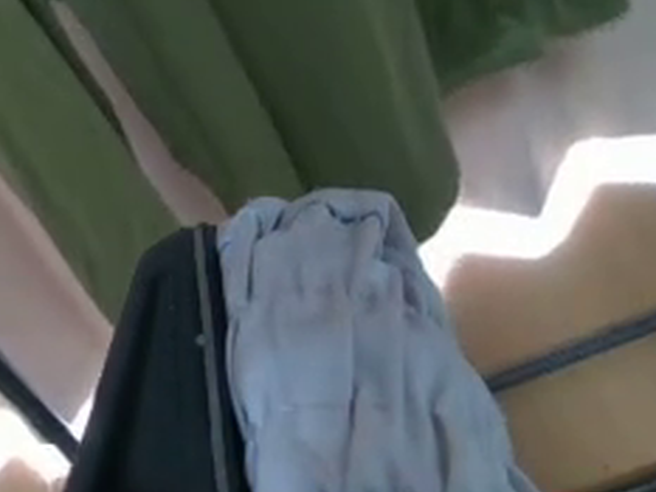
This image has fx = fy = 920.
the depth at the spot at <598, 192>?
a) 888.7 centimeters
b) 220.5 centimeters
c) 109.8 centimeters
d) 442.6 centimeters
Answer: c
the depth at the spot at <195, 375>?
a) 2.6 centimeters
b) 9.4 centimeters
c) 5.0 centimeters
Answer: b
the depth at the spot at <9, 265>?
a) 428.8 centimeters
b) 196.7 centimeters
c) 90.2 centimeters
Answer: c
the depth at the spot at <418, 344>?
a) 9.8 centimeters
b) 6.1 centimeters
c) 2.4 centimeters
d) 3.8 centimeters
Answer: a
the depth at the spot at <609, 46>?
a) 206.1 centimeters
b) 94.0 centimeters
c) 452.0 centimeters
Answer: b
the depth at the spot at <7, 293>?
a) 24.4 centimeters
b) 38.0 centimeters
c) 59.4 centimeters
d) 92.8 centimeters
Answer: d
